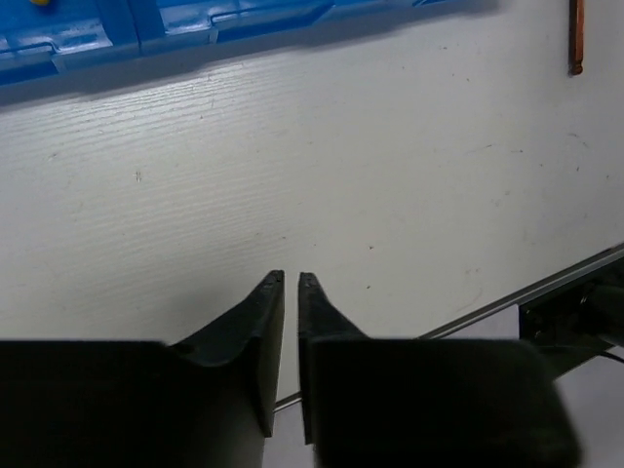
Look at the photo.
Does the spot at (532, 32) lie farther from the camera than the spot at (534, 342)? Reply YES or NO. NO
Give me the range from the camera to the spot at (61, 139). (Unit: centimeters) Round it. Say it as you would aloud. twenty-three centimetres
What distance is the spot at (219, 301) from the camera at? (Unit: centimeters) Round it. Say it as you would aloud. twenty-eight centimetres
